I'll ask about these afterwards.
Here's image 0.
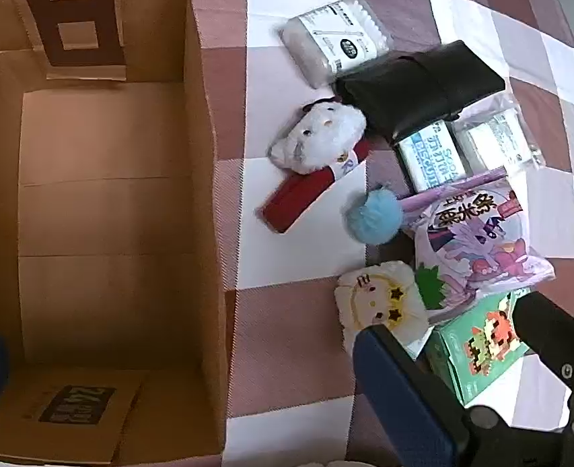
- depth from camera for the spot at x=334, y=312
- approximately 333 millimeters
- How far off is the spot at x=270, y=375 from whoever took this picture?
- approximately 315 millimeters
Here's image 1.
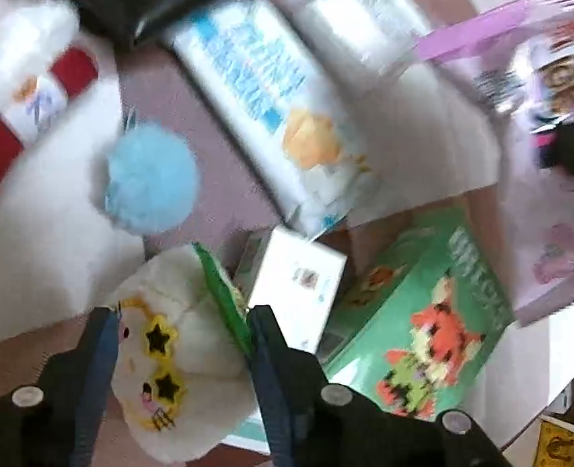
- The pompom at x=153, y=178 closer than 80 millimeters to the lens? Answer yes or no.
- no
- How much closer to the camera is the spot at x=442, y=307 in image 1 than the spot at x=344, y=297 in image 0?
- 126 millimeters
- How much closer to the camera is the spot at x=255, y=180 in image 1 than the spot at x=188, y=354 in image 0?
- 95 millimeters
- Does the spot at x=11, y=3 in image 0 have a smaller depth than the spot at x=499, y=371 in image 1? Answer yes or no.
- yes
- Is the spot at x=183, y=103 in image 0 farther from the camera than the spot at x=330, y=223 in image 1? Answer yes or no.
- yes
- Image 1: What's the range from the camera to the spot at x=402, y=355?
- approximately 183 millimeters
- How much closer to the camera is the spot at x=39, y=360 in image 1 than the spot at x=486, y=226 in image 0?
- 151 millimeters
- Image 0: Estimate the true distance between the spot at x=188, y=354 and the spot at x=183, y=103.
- approximately 195 millimeters
